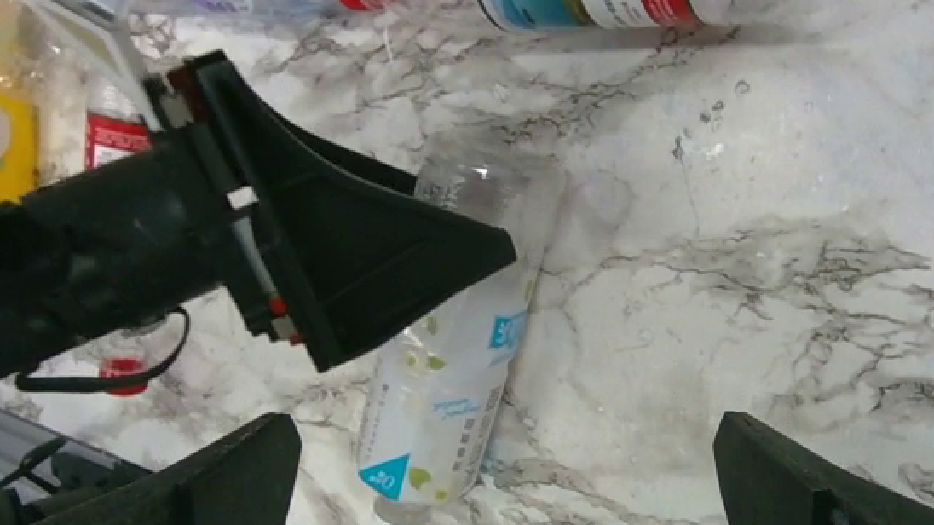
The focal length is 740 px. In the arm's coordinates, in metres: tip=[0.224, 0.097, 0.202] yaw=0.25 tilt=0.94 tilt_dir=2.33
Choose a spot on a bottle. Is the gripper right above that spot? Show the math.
Bottle: pixel (442, 365)
Where the gripper would land: (770, 340)
Offset right in the image ≈ -0.128 m
Offset up in the image ≈ -0.013 m
Image right, in the arm's axes = (cos(yaw), sin(yaw)) = (cos(0.25), sin(0.25)) = (0.969, 0.247)
Image up, in the arm's axes = (-sin(yaw), cos(yaw)) = (-0.247, 0.969)
Move = offset right × image right + offset up × image up = -0.128 × (0.969, 0.247) + (-0.013) × (-0.247, 0.969) = (-0.121, -0.044) m
New position = tip + move = (0.224, 0.097) + (-0.121, -0.044) = (0.103, 0.053) m
Distance to move = √((-0.121)² + (-0.044)²) = 0.129 m
Lined up (within 0.02 m)? 0.129 ≥ 0.02, so no
